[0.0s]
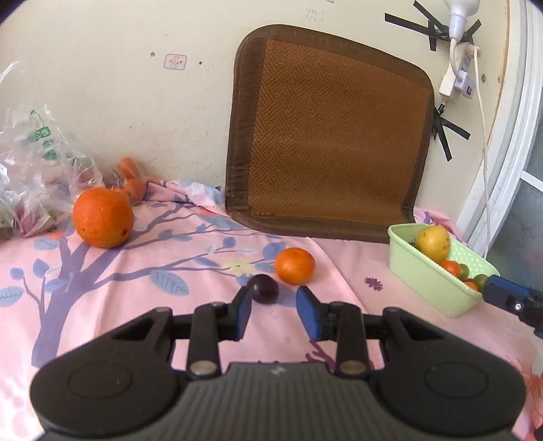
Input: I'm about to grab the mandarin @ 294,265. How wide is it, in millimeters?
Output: 42
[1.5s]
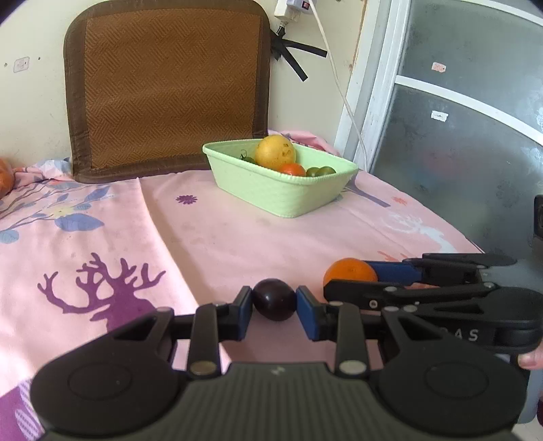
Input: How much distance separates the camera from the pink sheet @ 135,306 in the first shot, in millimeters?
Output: 179
